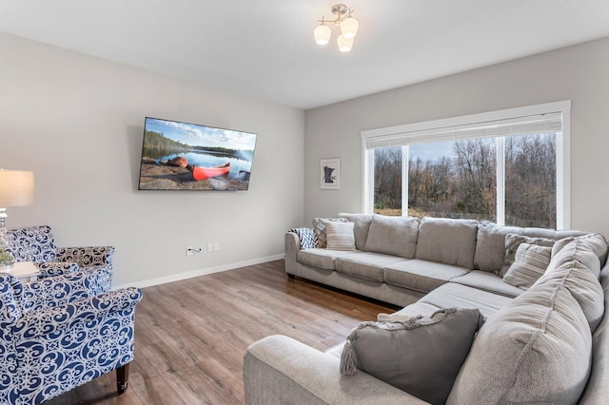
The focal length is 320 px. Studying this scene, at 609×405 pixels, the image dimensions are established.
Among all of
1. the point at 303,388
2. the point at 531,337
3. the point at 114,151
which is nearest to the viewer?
the point at 531,337

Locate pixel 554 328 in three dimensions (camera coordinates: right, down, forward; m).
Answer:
(0.61, 0.31, 0.78)

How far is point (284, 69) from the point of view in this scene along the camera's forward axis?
3779 millimetres

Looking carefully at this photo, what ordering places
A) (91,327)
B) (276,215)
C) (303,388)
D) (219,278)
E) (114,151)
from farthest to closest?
(276,215)
(219,278)
(114,151)
(91,327)
(303,388)

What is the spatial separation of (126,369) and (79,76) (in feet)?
10.1

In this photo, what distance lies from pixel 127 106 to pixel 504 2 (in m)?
3.85

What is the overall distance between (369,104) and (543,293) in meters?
4.12

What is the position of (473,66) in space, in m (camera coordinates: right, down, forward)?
(1.93, -1.56, 3.63)

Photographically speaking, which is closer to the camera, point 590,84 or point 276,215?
point 590,84

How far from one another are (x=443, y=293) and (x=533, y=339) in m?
1.84

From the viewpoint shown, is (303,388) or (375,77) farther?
(375,77)

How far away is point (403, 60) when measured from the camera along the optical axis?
3.46m

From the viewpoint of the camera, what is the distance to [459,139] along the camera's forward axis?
13.0ft

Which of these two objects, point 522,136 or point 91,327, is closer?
point 91,327

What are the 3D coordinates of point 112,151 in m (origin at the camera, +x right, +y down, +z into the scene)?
(-2.20, -0.59, 3.64)

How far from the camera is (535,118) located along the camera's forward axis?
3.36 meters

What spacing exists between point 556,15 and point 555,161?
1.45 meters

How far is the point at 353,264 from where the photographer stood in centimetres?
351

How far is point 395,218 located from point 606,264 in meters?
2.20

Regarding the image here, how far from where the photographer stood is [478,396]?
2.39ft

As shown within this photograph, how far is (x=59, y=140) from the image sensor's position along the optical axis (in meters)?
3.28

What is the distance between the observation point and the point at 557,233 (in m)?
2.83

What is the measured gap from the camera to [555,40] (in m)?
3.00
